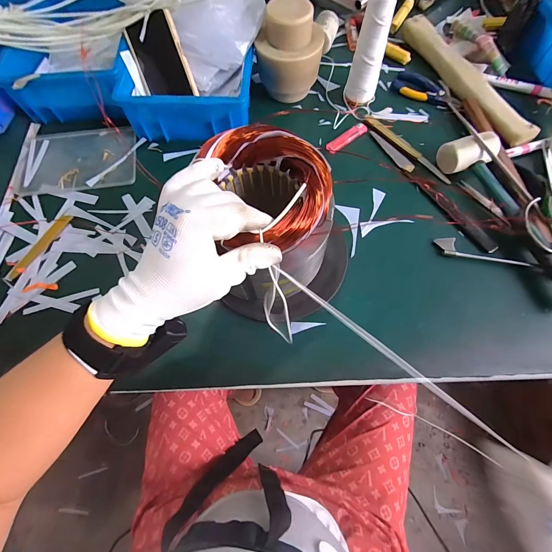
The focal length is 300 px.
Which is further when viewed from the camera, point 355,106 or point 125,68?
point 355,106

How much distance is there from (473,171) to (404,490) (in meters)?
0.536

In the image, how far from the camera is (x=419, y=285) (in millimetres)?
411

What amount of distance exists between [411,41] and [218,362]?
713 millimetres

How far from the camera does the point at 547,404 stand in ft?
2.825

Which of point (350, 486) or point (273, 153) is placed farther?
point (350, 486)

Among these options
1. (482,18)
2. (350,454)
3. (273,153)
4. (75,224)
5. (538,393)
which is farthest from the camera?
(538,393)

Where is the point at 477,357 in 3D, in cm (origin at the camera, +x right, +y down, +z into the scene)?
(26.1, 10.5, 38.1)

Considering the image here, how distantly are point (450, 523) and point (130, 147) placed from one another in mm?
1358

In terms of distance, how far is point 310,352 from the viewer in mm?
380

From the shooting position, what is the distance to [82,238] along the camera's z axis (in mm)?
444

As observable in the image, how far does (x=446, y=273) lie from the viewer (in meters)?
0.418

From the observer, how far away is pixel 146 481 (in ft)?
1.671

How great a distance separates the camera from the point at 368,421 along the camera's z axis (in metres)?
0.546

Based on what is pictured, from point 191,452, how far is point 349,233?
0.457 m

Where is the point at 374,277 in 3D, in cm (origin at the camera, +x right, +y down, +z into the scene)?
(13.9, 0.2, 41.7)

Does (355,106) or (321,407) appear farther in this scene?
(321,407)

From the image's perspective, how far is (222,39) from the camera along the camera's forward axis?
0.456m

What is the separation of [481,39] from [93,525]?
1.625 m

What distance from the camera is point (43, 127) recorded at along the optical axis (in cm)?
53.5

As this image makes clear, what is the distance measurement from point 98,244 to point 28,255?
9.6 centimetres

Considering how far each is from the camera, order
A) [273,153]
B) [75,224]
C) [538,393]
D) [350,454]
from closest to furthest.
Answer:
[273,153] < [75,224] < [350,454] < [538,393]

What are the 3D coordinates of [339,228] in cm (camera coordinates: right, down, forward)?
(9.5, -7.0, 44.2)
